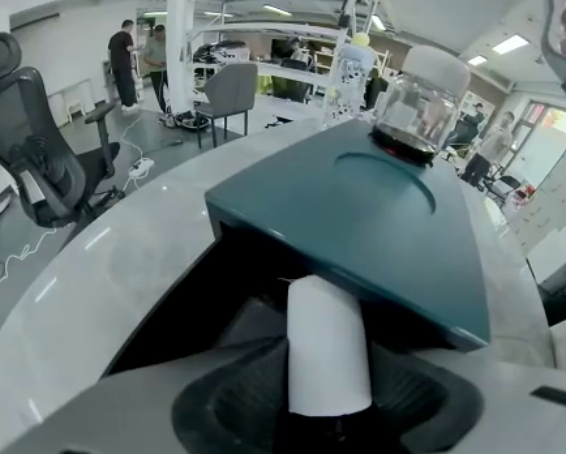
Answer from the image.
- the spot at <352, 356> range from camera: 2.9 inches
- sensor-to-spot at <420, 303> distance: 2.4 inches
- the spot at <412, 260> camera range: 3.0 inches
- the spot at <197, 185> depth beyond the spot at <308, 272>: 7.2 inches
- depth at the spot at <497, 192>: 85.3 inches
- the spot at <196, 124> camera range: 87.9 inches
